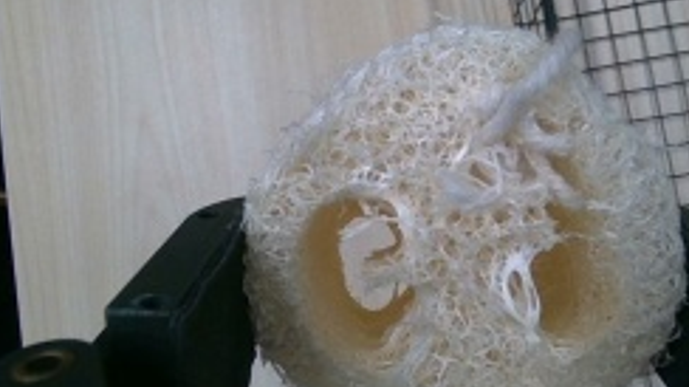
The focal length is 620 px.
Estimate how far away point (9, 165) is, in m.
0.286
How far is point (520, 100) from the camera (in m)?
0.072
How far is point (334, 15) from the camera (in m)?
0.282
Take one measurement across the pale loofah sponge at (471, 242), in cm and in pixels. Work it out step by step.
Actual size ~ 5.5 cm
Edges: (283, 375), (632, 130)
Size in pixels = sqrt((632 - 283)**2 + (375 - 130)**2) = 426 px
